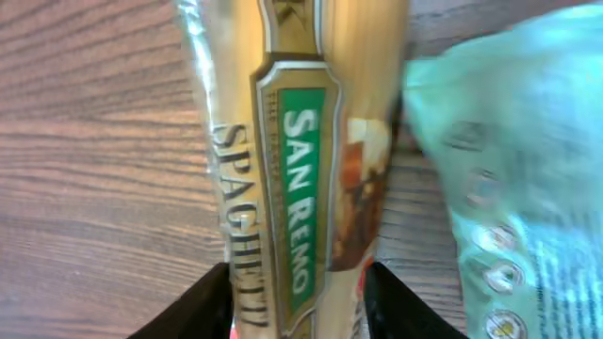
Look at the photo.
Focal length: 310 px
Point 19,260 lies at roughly 250 mm from the camera.
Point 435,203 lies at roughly 128 mm from the camera.
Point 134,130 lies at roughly 166 mm from the camera.
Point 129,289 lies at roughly 216 mm from the camera.
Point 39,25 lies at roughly 163 mm from the camera.
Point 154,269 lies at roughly 200 mm from the camera.
